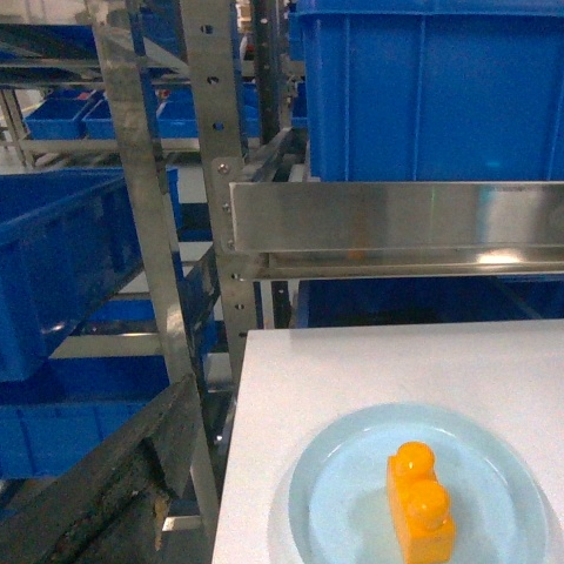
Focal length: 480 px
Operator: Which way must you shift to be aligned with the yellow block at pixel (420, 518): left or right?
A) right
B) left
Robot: A) right
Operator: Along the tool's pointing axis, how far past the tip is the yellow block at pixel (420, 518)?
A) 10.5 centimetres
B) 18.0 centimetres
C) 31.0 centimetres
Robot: A) 10.5 centimetres
